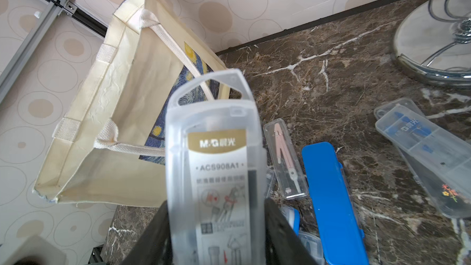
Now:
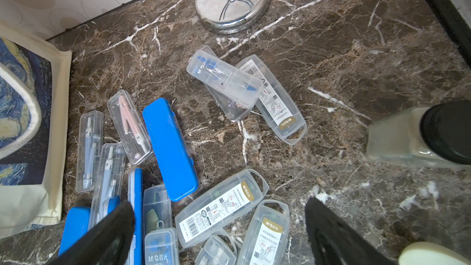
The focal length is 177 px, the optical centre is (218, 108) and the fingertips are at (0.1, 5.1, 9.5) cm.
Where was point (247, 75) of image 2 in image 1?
out of view
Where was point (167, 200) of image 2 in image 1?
[320, 258]
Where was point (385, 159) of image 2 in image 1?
out of view
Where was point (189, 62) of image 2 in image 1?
[379, 116]
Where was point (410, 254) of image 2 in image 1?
out of view
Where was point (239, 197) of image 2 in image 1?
out of view
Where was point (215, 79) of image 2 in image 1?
[426, 151]
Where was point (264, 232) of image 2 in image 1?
out of view
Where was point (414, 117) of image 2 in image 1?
out of view
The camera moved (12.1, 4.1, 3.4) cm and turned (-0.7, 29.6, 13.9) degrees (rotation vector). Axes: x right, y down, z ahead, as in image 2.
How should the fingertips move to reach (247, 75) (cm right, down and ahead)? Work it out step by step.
Same point in image 1: out of view, so can't triangulate
Estimated depth ≈ 25.3 cm
Right of the camera ≈ 4.2 cm
Down from the camera ≈ -4.4 cm
From the fingertips = (right, down, depth) − fingertips = (4.2, -4.4, 25.3) − (0.1, 5.1, 9.5) = (4.1, -9.5, 15.8) cm
Is that point where the fingertips would close? no
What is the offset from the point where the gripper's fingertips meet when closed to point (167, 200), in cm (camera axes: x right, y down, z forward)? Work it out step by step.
Same point in image 1: (320, 258)
Lens distortion: small
With the camera's turn undone = (320, 258) rotated by (0.7, -29.6, -13.9) degrees = (245, 216)
Shift in x = 245 − 167 = 78 px
Pixels from centre = 245 − 218 = 27 px
Depth = (focal length × move right − pixels from centre × move ahead) ÷ shift = (177 × 12.1 − 27 × 3.4) ÷ 78 = (2141.7 − 91.8) ÷ 78 = 2049.9 ÷ 78 = 26.3 cm
Right of the camera ≈ -7.6 cm
Down from the camera ≈ 12.8 cm
From the fingertips = (right, down, depth) − fingertips = (-7.6, 12.8, 26.3) − (0.1, 5.1, 9.5) = (-7.7, 7.7, 16.8) cm
Is that point where the fingertips would close? no
